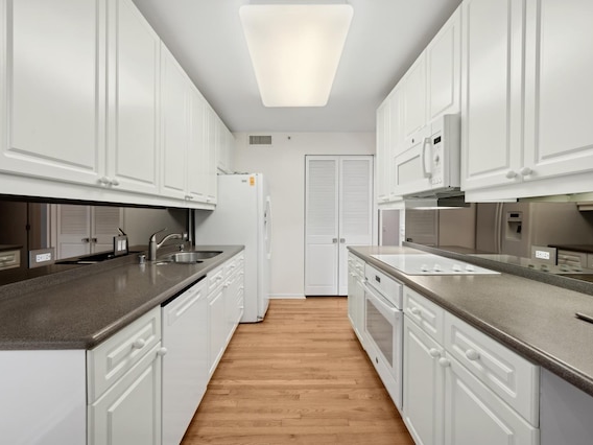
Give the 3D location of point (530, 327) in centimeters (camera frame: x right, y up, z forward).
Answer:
(70, -31, 91)

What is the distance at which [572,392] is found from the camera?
0.77 metres

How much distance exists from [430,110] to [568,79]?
3.54 feet

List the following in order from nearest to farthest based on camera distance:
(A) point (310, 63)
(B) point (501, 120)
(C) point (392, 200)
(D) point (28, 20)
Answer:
1. (D) point (28, 20)
2. (B) point (501, 120)
3. (A) point (310, 63)
4. (C) point (392, 200)

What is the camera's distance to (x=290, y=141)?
4657 millimetres

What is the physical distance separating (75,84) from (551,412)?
189 cm

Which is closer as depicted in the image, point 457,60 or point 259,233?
point 457,60

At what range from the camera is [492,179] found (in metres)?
1.48

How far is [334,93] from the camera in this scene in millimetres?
3173

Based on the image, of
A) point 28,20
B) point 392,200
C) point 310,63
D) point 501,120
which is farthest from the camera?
point 392,200

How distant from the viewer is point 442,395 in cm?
127

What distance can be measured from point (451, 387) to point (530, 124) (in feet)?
3.57

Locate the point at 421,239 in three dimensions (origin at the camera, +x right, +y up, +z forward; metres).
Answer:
(1.17, -0.16, 2.88)

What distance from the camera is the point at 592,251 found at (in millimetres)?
1246

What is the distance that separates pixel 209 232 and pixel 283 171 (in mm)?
1570

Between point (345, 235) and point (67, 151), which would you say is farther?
point (345, 235)

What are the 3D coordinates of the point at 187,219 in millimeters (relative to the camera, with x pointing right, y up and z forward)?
(-1283, 31, 3644)

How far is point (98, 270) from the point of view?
73.9 inches

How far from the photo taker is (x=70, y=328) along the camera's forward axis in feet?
3.13

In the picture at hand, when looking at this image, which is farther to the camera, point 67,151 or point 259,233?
point 259,233

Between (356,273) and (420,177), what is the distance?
1170mm

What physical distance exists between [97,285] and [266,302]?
8.50 ft

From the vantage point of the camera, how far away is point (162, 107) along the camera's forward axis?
6.67 feet
